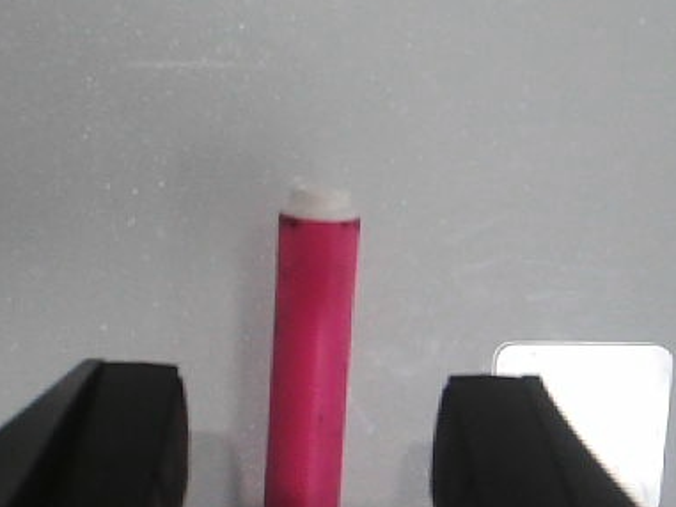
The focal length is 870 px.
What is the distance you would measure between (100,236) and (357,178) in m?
0.053

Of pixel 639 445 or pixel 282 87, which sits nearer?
pixel 282 87

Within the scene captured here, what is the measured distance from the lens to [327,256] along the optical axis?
161mm

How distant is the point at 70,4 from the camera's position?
0.164 metres

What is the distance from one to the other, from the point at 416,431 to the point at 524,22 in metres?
0.087

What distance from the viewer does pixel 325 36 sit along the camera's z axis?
6.71 inches

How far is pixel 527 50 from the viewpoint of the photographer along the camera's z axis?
175 mm

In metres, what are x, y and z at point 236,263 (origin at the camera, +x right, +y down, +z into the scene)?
(-0.021, 0.002, 0.176)

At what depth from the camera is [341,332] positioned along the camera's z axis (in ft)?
0.548

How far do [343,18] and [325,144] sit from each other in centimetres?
2.5

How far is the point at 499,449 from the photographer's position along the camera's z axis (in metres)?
0.098

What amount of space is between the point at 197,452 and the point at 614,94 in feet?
0.371

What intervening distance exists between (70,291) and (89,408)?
7.3cm

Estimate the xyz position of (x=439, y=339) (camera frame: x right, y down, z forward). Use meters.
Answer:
(0.021, 0.018, 0.183)

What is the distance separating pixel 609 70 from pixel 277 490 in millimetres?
108

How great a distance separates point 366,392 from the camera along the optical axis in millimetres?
183

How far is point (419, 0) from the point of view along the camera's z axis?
171 mm

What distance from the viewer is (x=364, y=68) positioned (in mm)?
172

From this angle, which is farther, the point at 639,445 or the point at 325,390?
the point at 639,445

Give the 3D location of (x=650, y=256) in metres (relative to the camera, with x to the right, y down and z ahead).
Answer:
(0.066, 0.001, 0.185)
